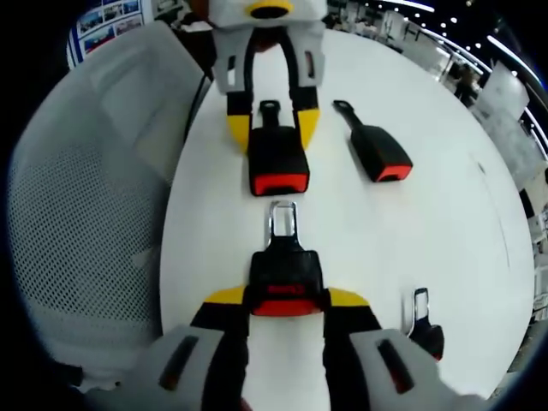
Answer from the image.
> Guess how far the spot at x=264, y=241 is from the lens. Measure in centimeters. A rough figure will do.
14 cm
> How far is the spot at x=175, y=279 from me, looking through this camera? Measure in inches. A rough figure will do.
5 in
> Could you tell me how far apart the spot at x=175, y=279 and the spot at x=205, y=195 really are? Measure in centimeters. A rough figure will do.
8 cm
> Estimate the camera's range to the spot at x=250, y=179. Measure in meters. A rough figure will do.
0.15 m
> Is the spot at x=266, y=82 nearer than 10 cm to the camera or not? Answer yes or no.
no
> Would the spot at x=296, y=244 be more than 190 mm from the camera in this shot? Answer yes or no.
no
